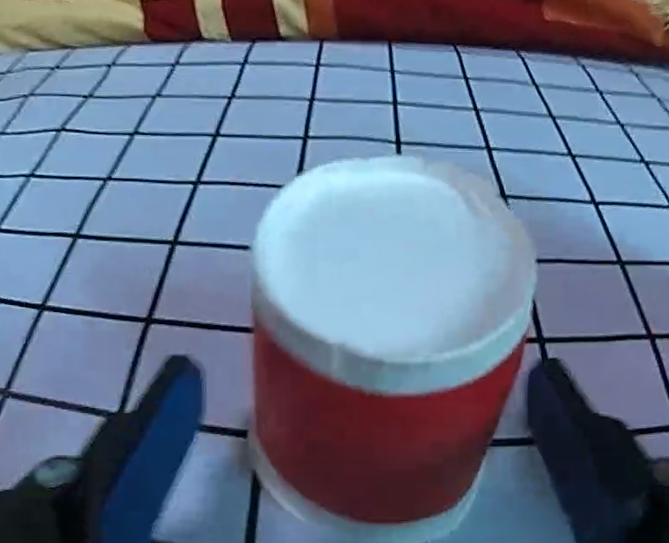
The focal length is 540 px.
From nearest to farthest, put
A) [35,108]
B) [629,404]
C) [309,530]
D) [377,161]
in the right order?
[377,161], [309,530], [629,404], [35,108]

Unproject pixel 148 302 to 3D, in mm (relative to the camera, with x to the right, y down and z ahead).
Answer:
(-67, 12, 185)

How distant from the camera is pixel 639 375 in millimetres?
162

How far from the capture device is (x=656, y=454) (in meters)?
0.141

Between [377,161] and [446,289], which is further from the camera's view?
[377,161]

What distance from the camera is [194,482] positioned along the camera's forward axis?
0.141m

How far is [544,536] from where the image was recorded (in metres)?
0.128

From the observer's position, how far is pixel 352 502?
0.113m

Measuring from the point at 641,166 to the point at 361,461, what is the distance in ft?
0.766

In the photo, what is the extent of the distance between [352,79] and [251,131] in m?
0.077

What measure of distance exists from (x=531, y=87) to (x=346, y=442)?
10.88 inches

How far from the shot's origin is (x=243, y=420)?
15.6 cm

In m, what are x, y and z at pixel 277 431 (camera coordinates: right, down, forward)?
(-0.012, 0.035, 0.111)

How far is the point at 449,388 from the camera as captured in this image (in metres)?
0.084

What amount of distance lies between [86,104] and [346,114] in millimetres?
155

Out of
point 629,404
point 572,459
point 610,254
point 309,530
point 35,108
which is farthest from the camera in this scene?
point 35,108

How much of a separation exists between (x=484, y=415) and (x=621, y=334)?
0.358ft

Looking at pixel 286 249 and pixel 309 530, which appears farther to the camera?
pixel 309 530

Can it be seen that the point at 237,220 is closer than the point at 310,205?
No

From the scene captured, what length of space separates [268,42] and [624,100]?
0.806 feet

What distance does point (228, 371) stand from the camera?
0.548 feet

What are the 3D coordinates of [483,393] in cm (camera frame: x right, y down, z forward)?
(2.6, 2.2, 9.0)

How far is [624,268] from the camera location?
197 millimetres
